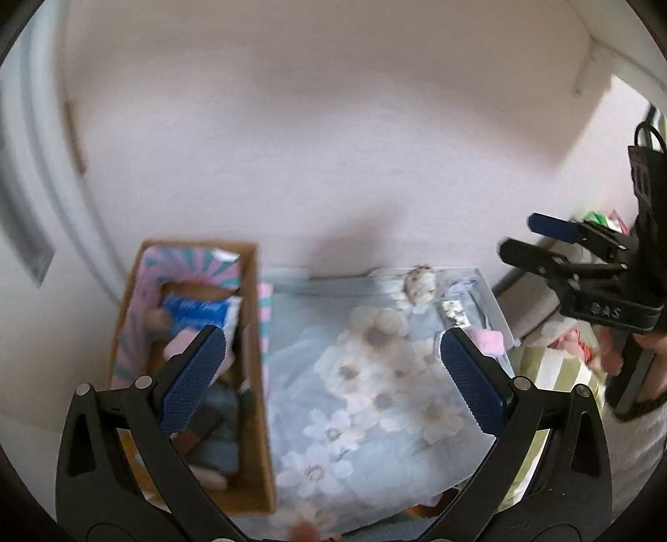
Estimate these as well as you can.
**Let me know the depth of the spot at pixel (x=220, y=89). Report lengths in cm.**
About 18.8 centimetres.

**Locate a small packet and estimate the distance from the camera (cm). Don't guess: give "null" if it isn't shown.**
(x=452, y=310), 47.9 centimetres

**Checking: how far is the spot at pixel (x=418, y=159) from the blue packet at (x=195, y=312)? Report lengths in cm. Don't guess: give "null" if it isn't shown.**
About 35.8 centimetres.

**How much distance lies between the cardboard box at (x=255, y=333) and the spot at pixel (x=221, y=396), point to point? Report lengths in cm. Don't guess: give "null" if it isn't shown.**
About 10.0 centimetres.

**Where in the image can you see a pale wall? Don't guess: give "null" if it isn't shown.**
(x=334, y=145)

